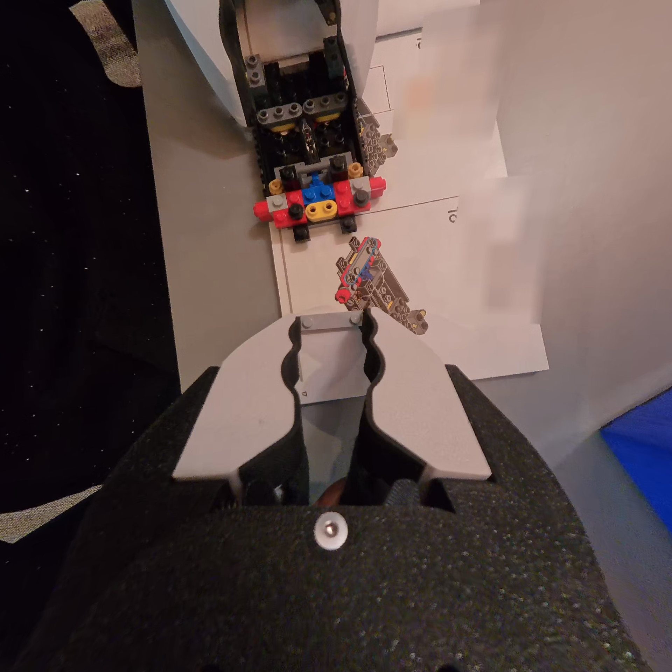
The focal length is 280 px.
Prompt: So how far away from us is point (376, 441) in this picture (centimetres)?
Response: 7.0 cm.

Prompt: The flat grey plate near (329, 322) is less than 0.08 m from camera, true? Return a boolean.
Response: False

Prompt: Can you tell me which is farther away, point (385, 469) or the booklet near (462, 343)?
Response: The booklet near (462, 343).

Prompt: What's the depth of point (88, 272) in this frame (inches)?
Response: 6.9 in.

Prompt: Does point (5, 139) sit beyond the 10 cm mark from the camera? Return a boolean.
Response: True

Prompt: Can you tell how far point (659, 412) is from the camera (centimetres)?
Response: 12.4 cm.

